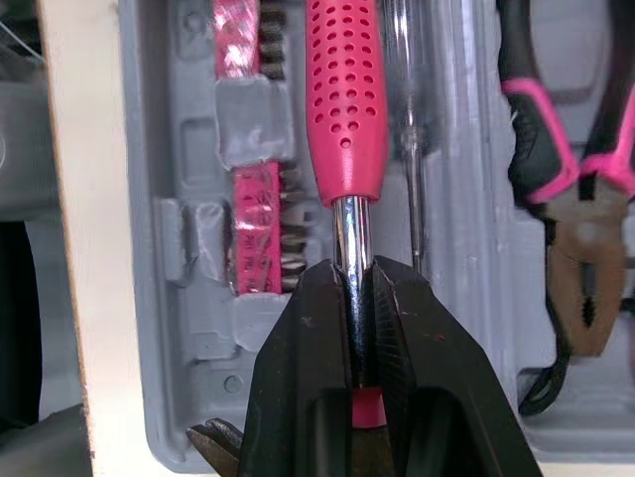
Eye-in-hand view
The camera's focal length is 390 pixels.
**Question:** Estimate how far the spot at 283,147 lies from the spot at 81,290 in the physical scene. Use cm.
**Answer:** 10 cm

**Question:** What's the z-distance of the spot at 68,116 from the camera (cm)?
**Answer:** 16 cm

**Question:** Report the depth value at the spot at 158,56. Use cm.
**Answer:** 15 cm

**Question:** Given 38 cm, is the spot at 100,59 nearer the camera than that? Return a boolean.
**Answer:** True

